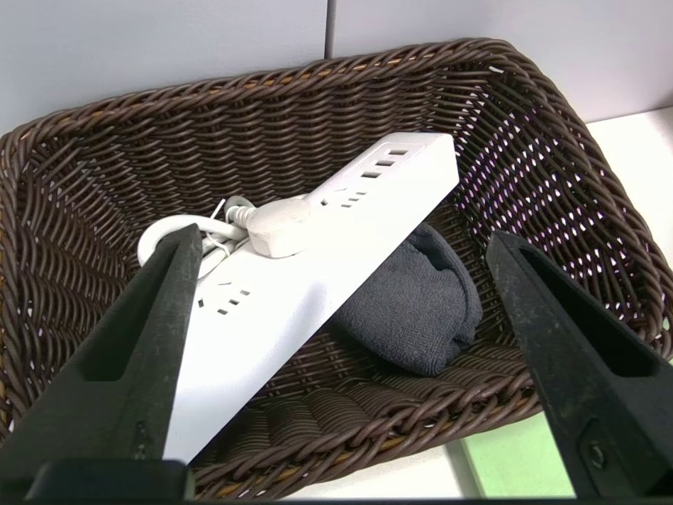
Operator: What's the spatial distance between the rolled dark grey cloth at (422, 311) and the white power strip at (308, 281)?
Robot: about 7.4 cm
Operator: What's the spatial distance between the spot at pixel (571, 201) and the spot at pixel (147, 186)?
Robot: about 24.2 cm
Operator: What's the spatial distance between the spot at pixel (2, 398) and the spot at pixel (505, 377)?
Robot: about 20.2 cm
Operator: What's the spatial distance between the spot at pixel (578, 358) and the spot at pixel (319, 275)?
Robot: about 13.0 cm
